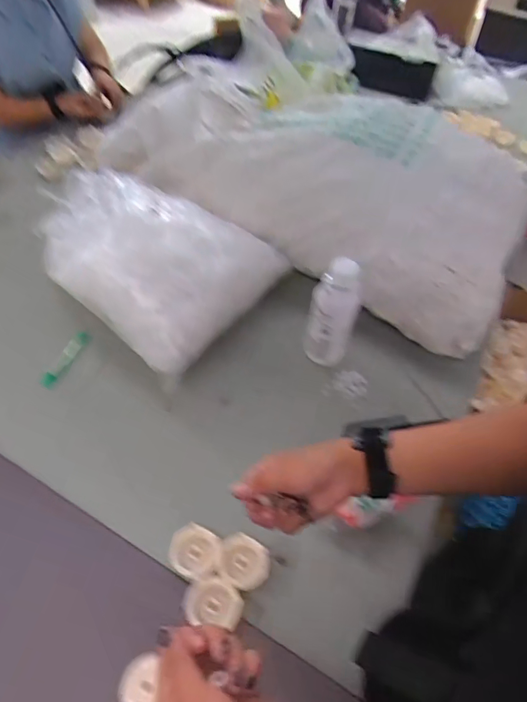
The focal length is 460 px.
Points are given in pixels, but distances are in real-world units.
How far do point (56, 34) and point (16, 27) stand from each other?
12.6 cm

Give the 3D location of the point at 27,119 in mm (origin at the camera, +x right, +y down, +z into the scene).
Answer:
(-619, -608, 1205)

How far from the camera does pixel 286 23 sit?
1.318 metres

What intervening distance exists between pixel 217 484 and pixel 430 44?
151.4 centimetres

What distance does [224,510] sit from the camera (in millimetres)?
787

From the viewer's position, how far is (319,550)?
1.943 ft

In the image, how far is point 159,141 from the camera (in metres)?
0.962

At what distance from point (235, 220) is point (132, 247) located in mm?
222

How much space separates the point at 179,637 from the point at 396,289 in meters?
0.611

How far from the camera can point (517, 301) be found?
4.372ft

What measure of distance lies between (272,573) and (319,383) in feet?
1.001

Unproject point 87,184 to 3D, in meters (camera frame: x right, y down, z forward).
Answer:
(-0.302, -0.286, 0.787)

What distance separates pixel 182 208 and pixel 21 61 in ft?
2.587

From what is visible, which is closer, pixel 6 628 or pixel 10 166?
pixel 6 628

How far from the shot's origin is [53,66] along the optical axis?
1255 mm

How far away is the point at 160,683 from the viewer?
319 millimetres

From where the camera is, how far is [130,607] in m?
0.735

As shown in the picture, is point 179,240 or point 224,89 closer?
point 179,240

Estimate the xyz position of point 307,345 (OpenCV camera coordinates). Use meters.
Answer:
(0.072, -0.009, 0.752)

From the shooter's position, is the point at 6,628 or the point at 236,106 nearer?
the point at 6,628

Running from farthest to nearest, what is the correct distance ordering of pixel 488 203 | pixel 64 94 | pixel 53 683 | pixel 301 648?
pixel 64 94 → pixel 488 203 → pixel 53 683 → pixel 301 648

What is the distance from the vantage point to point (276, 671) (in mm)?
504

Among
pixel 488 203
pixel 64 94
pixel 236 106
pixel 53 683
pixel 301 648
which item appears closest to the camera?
pixel 301 648
